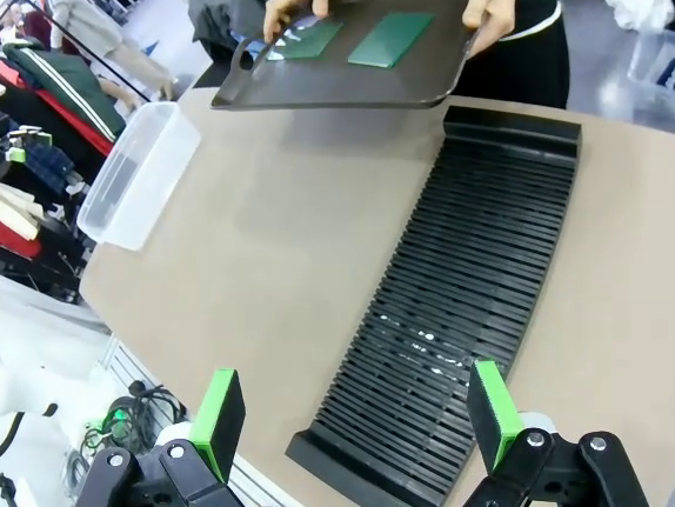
Estimate how far point (245, 486) lies from point (109, 465) in the physical scene.
a: 0.677 metres
b: 0.147 metres
c: 0.316 metres
d: 1.452 metres
Answer: a
Is point (144, 444) farther from the camera than point (333, 417), or is it the other way around?
a: point (144, 444)
b: point (333, 417)
Answer: a
Distance of point (649, 139) from the lens?
a: 0.404 metres
b: 0.865 metres
Answer: a
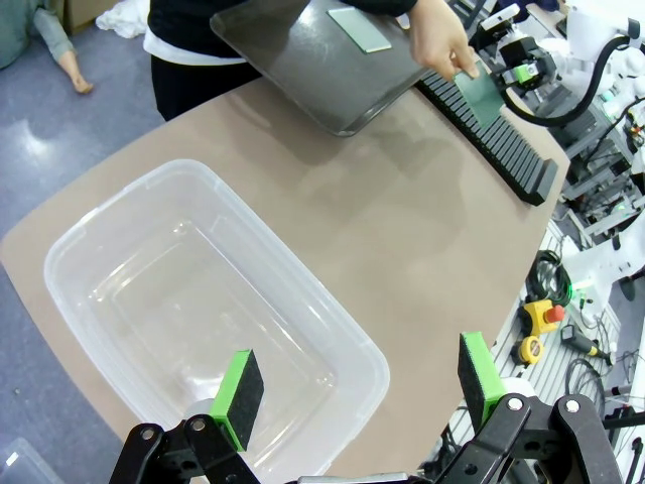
Estimate how far point (617, 337) lies from point (92, 195) in the physical scene.
a: 2.036 metres
b: 2.872 metres
c: 1.444 metres
Answer: c
Is point (617, 337) farther from the camera than point (525, 71), or is it the other way around?
a: point (617, 337)
b: point (525, 71)
Answer: a
Distance of point (15, 221) from the lens?
a: 1.680 metres
b: 1.129 metres
Answer: b
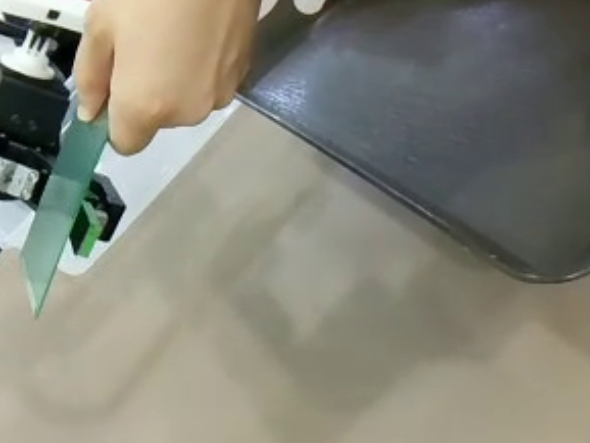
Estimate how far point (407, 286) lies from point (160, 197) in the physical scene.
a: 0.575 metres
b: 0.361 metres
Answer: b
Is point (407, 286) farther from the camera than point (160, 197), or is it the other way around?
a: point (407, 286)
b: point (160, 197)
Answer: b
Distance of point (219, 307) from the lens?
a: 0.209 metres
b: 0.614 metres
c: 0.358 metres
Answer: b
